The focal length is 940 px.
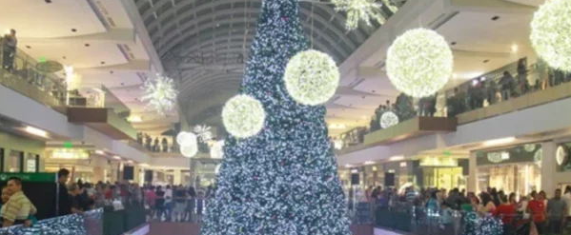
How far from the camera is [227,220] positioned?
14.4 metres

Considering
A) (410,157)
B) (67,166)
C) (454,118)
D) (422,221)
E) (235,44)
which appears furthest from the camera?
(235,44)

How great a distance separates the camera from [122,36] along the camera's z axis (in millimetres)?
31696

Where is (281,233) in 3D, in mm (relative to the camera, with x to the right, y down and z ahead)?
(-57, 1767, 14281)

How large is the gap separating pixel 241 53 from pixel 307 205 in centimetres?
5616

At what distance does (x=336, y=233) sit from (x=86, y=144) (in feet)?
71.5

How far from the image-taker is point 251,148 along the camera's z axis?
47.1 feet

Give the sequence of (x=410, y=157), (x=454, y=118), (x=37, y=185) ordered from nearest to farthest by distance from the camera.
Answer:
(x=37, y=185), (x=454, y=118), (x=410, y=157)

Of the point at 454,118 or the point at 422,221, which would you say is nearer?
the point at 422,221

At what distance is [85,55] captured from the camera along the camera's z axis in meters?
35.1

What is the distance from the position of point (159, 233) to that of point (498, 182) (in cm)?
1159

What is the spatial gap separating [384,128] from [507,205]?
17.8 meters

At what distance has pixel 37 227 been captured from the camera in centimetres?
1053

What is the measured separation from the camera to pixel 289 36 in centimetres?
1425

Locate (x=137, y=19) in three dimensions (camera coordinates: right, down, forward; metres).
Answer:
(-5.39, -3.59, 34.27)

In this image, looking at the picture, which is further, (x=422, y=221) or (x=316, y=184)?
(x=422, y=221)

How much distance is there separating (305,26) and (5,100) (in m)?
35.3

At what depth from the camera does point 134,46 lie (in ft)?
116

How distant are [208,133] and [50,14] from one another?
39.8 m

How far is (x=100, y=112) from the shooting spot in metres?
28.9

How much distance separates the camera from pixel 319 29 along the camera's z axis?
5492 cm

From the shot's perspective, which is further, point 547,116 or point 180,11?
point 180,11

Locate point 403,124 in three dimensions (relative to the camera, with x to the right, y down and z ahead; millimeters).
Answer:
(4023, 227, 31826)
